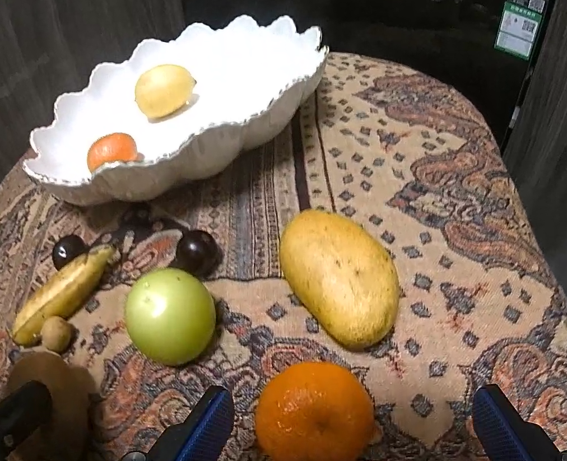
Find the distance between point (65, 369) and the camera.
That's 15.0 cm.
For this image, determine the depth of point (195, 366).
Approximately 16.9 cm.
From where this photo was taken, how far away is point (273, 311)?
18.3 cm.
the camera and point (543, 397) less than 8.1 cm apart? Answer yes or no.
No
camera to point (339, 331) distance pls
It's roughly 14.8 cm from the lens.
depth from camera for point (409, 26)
Its depth is about 37.4 cm.
